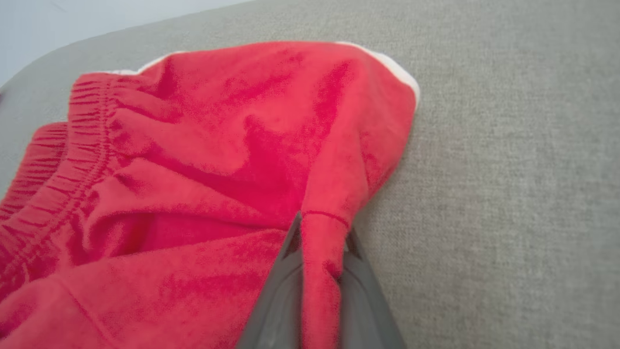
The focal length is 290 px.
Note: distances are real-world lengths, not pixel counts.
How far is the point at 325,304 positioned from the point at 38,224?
133 mm

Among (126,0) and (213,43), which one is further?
(126,0)

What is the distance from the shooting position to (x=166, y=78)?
0.435 feet

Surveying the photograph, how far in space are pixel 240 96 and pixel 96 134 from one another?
0.220ft

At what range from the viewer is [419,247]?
97mm

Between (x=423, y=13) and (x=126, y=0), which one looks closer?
(x=423, y=13)

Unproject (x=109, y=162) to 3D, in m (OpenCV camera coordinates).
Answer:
(-0.087, -0.005, 0.129)

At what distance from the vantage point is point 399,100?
0.396 feet

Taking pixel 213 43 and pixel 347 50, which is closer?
pixel 347 50

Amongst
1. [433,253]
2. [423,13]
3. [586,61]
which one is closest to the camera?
[433,253]

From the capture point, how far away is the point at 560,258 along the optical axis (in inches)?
3.10

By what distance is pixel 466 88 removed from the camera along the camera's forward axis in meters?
0.13

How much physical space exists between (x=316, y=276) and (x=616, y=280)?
0.295ft

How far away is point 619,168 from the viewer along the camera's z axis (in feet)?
0.28

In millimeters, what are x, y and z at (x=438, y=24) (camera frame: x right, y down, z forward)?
(76, -88, 169)

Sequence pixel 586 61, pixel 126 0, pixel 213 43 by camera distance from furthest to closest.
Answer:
1. pixel 126 0
2. pixel 213 43
3. pixel 586 61

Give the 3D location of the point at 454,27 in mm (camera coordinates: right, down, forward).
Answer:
(82, -84, 162)

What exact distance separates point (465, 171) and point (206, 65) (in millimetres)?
116

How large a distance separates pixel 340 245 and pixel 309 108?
5.8 centimetres

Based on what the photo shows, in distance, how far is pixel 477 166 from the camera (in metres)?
0.11

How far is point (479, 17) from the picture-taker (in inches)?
6.35

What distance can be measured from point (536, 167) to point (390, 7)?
0.15 metres

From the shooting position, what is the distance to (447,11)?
175 millimetres
